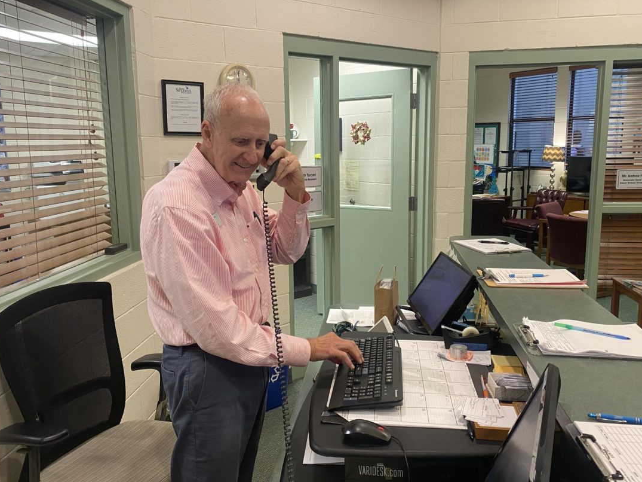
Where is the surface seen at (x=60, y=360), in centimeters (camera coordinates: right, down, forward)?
(-83, 38, 162)

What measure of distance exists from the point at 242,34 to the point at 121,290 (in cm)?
159

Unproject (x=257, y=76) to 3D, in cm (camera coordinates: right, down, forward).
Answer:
(-37, -96, 296)

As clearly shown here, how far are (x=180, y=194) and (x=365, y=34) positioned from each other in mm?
2518

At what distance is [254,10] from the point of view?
2901mm

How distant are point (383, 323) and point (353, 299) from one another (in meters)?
2.31

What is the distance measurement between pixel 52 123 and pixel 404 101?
2.54 m

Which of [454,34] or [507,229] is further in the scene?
[507,229]

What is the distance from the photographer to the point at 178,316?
123 centimetres

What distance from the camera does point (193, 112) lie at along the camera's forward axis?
2.76m

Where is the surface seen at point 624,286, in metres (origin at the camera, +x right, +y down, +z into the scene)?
(2.15, 0.32, 3.66)

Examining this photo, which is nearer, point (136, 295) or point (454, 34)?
point (136, 295)

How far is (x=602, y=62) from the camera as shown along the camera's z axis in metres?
3.56

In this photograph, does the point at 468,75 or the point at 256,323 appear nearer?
the point at 256,323

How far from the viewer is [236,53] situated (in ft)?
9.43

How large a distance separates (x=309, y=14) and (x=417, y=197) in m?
1.55

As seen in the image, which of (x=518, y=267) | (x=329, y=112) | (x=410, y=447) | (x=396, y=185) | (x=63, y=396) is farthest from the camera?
(x=396, y=185)

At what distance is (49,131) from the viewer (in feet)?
6.56

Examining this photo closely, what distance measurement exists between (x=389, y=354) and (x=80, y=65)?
180 centimetres

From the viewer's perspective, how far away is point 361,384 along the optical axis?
134 cm

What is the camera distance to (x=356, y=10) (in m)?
3.27

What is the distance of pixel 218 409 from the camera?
4.37 feet

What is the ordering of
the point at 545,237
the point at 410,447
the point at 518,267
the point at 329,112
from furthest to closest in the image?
the point at 545,237 → the point at 329,112 → the point at 518,267 → the point at 410,447
